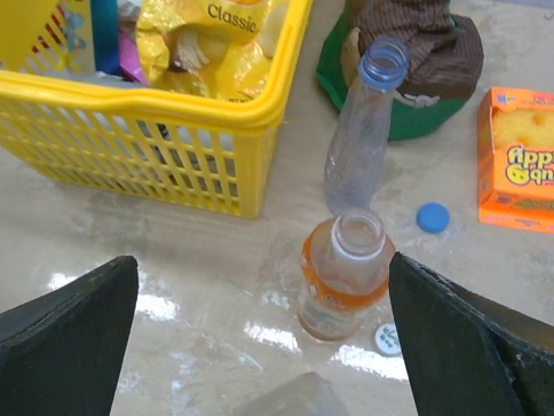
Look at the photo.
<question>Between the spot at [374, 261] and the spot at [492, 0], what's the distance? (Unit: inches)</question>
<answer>around 21.4 inches</answer>
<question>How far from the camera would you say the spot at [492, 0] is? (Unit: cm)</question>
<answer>around 63.0 centimeters</answer>
